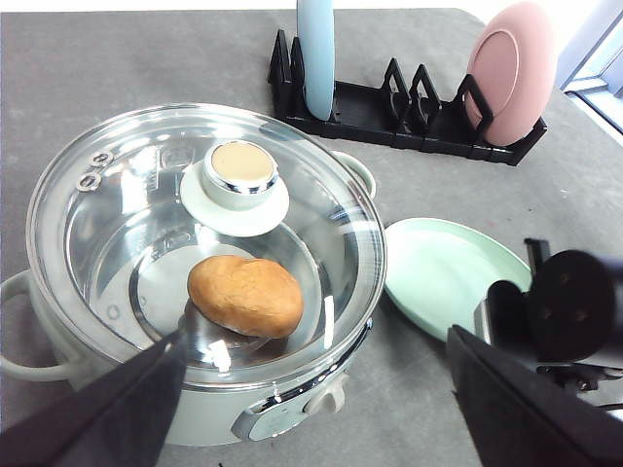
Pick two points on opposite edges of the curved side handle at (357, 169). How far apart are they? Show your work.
Real size ≈ 5.0 cm
Edge pixels: (343, 153), (376, 191)
Size in pixels = √((376 − 343)² + (191 − 153)²) = 50 px
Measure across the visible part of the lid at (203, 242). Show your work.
Real size ≈ 23.9 cm
Edge pixels: (35, 190), (378, 297)
Size in pixels = √((378 − 35)² + (297 − 190)²) = 359 px
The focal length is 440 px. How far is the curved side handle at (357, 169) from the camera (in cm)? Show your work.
Depth = focal length × real size / size in pixels = 440 × 5.0 / 50 = 44.0 cm
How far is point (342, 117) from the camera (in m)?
0.657
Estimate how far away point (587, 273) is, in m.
0.247
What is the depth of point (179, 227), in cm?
41.0
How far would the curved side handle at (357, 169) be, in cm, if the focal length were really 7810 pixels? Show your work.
Depth = focal length × real size / size in pixels = 7810 × 5.0 / 50 = 781.0 cm
